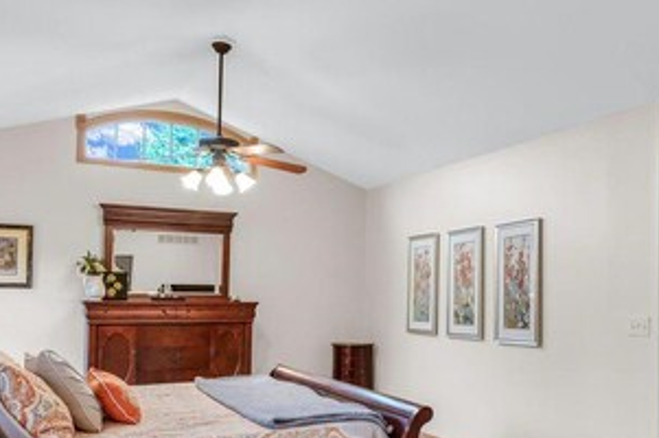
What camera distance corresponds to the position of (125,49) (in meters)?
4.57

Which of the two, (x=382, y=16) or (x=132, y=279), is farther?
(x=132, y=279)

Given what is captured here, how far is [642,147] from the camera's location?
3.80 metres

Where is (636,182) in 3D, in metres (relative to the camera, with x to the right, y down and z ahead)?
(1.76, -0.21, 3.83)

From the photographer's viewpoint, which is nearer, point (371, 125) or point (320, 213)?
point (371, 125)

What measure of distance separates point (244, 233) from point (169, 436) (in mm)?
4277

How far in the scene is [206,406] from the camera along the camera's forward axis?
3.41m

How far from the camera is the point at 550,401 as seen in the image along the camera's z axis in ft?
14.3

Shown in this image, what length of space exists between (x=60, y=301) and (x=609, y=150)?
4.73m

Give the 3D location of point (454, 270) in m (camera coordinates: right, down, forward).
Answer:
(1.04, 0.43, 5.64)

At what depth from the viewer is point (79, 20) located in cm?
386

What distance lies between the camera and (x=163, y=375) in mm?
6232

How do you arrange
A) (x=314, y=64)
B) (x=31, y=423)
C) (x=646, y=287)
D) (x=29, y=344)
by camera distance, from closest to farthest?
(x=31, y=423) → (x=646, y=287) → (x=314, y=64) → (x=29, y=344)

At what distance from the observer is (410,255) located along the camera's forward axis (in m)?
6.38

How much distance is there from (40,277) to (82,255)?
0.37 m

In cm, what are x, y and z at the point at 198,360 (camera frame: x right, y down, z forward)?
(-114, 127, 635)

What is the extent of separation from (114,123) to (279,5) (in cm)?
313

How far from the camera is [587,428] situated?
400cm

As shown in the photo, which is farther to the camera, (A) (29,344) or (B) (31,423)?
(A) (29,344)

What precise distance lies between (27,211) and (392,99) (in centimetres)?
337

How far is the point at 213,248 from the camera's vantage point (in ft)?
22.3

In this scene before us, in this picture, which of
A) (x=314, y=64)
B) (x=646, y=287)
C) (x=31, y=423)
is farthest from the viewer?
(x=314, y=64)

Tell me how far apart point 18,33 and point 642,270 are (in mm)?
3489
